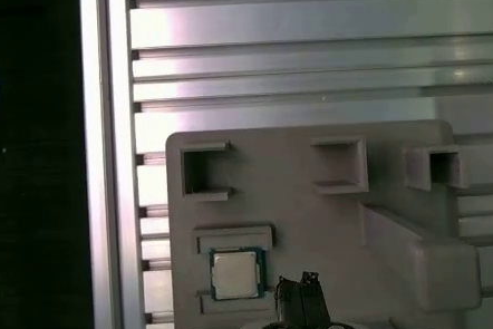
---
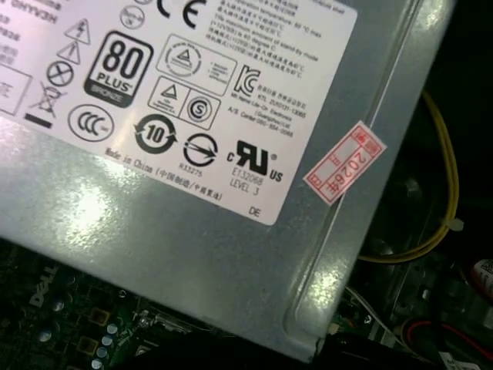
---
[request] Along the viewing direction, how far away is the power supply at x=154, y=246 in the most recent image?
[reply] 0.052 m
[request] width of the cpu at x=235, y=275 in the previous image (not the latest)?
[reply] 0.040 m
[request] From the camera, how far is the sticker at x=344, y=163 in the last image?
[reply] 0.054 m
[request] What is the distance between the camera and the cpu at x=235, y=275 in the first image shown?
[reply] 0.314 m
